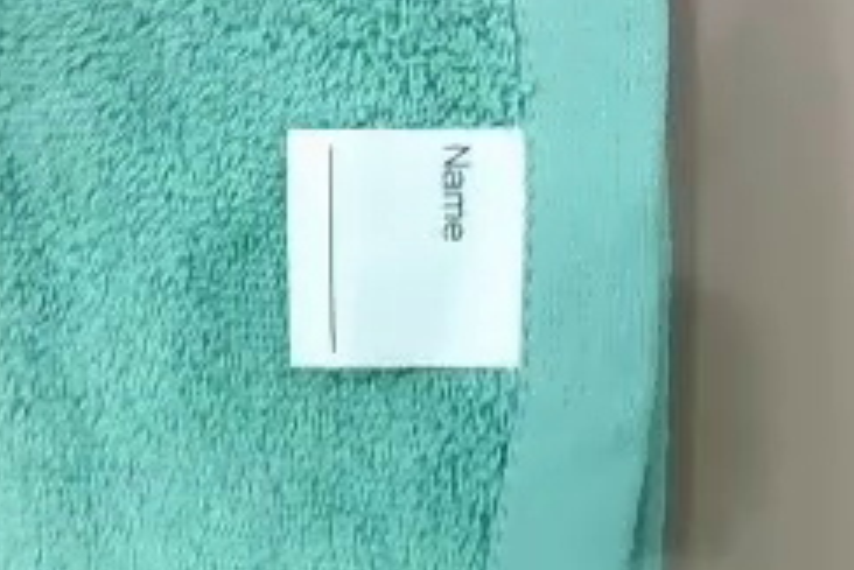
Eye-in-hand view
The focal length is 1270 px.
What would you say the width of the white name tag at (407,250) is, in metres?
0.033 m
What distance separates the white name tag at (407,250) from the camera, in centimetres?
17.1 cm
